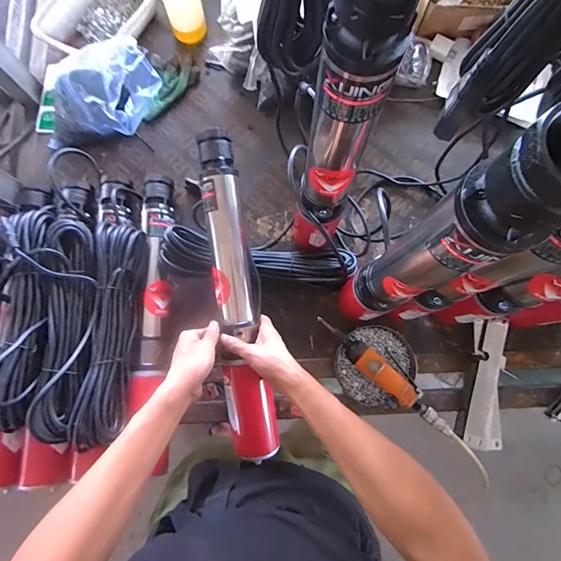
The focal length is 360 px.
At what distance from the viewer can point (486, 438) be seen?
2.040 ft

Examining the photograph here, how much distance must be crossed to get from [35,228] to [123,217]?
0.450 ft

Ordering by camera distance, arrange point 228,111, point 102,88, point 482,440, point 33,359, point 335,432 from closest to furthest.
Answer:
1. point 335,432
2. point 33,359
3. point 482,440
4. point 102,88
5. point 228,111

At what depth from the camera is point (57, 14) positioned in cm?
79.0

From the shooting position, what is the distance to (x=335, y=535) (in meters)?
0.44

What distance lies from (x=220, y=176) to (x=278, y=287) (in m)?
0.24

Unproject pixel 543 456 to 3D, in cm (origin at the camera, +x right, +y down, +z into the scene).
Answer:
(105.0, 70.3, 143.3)

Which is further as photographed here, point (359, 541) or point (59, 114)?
point (59, 114)

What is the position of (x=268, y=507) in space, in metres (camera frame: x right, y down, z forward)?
(-0.016, 0.292, 0.462)

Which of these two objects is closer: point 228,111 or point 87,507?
point 87,507

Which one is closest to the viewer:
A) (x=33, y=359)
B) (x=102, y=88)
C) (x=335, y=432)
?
(x=335, y=432)

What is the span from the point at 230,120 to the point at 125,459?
664 mm

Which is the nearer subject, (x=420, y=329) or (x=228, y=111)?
(x=420, y=329)

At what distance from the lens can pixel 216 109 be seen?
0.78m

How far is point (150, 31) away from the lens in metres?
0.81

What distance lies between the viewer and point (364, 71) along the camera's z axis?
26.2cm

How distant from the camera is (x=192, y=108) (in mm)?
782

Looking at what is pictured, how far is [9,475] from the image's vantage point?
579mm

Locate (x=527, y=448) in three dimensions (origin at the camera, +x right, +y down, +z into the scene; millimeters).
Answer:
(1016, 691, 1476)

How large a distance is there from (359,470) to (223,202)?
416mm

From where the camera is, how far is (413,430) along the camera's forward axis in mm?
1583

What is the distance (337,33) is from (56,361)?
0.57 m

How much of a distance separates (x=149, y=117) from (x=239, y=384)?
23.00 inches
